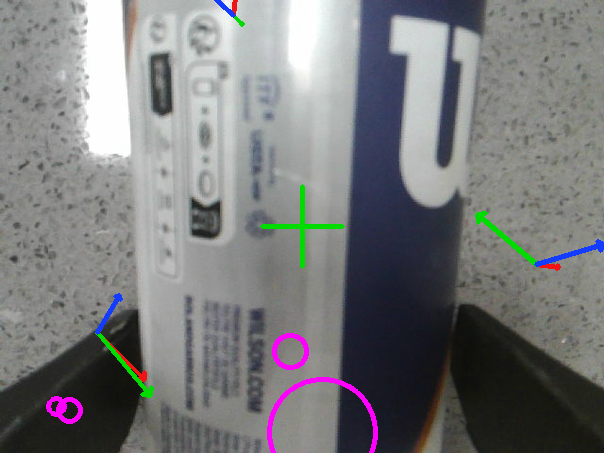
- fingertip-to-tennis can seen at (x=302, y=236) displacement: Left: 0.00 m; up: 0.04 m; back: 0.03 m
